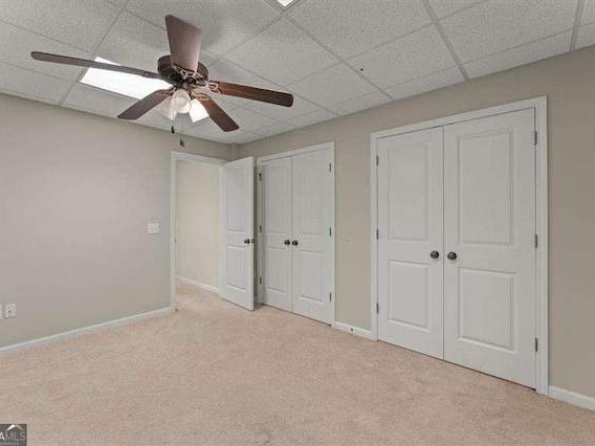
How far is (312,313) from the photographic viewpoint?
3.61 metres

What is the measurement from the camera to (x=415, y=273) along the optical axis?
2752mm

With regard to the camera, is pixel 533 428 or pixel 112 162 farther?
pixel 112 162

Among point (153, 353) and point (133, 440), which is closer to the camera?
point (133, 440)

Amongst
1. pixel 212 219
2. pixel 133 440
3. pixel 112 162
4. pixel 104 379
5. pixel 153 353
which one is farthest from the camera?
pixel 212 219

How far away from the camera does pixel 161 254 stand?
375 centimetres

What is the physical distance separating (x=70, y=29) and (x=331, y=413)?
9.12 feet

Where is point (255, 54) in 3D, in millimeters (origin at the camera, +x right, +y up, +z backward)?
(-284, 1123, -2012)

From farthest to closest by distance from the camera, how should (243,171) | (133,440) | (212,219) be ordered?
(212,219) > (243,171) > (133,440)

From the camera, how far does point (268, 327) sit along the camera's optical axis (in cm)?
336

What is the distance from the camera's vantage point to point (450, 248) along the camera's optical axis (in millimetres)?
2529

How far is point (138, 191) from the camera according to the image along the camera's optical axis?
354 centimetres

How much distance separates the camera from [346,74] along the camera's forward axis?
2316mm

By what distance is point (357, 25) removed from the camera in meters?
1.73

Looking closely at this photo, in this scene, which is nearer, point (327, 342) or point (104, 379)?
point (104, 379)

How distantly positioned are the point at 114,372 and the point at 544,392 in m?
3.15

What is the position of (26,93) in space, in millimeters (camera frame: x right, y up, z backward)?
(-2362, 1127, -2611)

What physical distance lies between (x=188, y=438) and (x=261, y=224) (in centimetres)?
282

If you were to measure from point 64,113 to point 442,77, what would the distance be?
351 cm

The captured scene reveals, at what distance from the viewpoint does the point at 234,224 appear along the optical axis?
425 cm

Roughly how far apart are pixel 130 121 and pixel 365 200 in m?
2.76

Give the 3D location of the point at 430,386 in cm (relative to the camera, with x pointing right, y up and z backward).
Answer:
(96, -119, -219)

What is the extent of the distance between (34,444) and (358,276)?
265 centimetres
